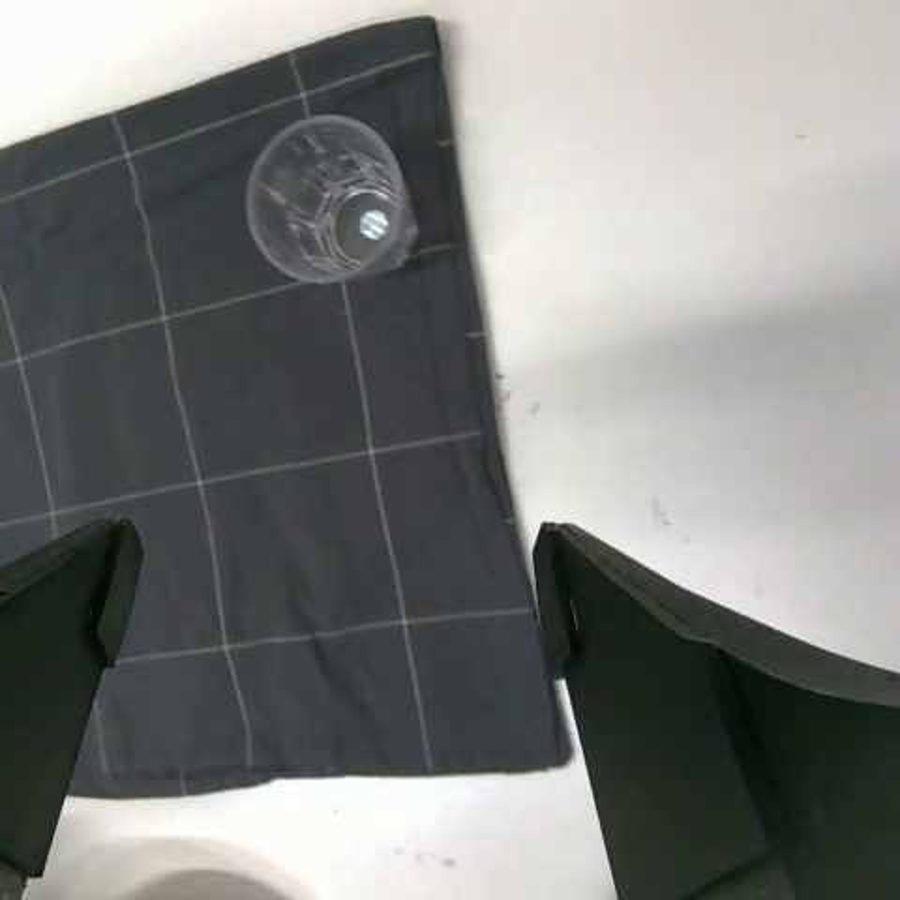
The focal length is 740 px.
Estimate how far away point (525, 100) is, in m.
0.329
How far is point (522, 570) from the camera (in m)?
0.347
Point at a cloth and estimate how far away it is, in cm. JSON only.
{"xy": [42, 338], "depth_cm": 40.6}
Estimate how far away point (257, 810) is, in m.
0.409
